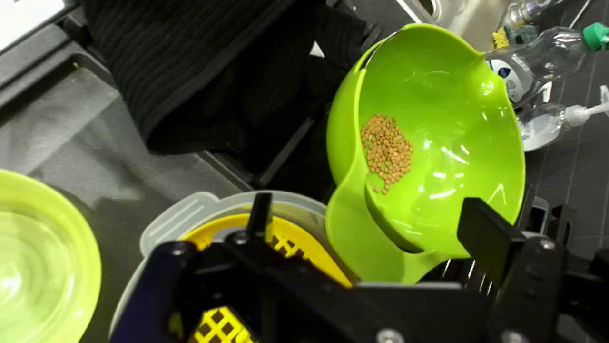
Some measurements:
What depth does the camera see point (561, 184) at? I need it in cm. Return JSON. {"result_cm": 52.3}
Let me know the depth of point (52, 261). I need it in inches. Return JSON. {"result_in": 8.7}
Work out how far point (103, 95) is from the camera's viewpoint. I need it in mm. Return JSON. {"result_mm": 254}
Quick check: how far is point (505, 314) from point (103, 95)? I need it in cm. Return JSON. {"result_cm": 27.5}
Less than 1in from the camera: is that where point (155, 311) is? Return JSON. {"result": false}
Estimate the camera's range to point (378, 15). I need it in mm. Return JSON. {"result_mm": 546}
